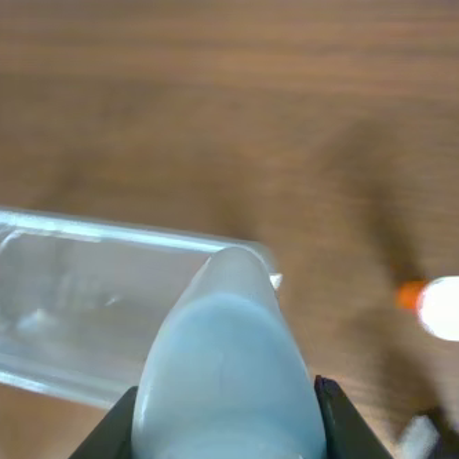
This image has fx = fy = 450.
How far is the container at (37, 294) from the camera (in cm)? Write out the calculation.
Actual size ≈ 17.9 cm
Edge pixels: (70, 398), (96, 221)
Apparent size = √((96 - 70)² + (398 - 221)²) = 179 px
Distance from the camera = focal length × actual size / apparent size = 450 × 17.9 / 179 = 45.0 cm
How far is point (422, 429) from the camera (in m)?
0.362
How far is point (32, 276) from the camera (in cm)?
46.4
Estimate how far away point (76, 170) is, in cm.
45.9
